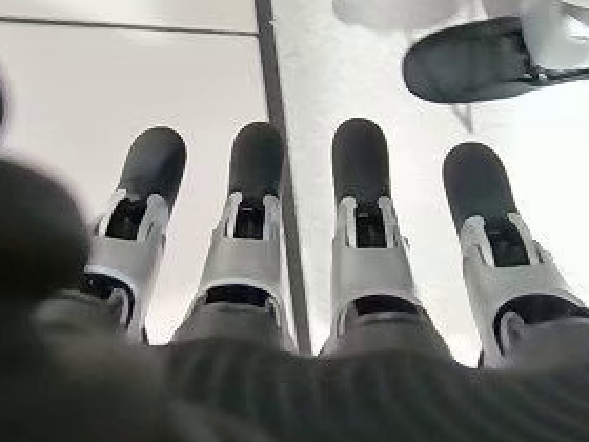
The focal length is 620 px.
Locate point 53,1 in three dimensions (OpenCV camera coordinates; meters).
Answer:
(-0.118, -0.108, 0.291)

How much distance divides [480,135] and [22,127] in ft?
1.261

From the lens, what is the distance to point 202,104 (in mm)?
426

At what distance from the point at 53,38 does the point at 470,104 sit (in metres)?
0.352

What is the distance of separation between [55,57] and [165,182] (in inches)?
7.93

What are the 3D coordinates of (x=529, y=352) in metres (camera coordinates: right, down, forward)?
(0.032, 0.018, 0.090)

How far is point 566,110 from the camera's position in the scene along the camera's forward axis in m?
0.506

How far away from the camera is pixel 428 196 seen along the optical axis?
56.0cm

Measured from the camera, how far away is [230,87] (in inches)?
18.15

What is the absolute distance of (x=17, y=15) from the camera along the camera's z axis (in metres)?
0.270

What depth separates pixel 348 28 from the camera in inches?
21.65

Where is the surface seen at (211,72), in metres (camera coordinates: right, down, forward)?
(-0.059, -0.107, 0.436)

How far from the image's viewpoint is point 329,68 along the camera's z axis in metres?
0.562

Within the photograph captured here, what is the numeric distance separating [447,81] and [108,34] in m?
0.293

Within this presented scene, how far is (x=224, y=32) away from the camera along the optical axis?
17.93 inches

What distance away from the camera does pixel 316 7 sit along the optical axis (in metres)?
0.555
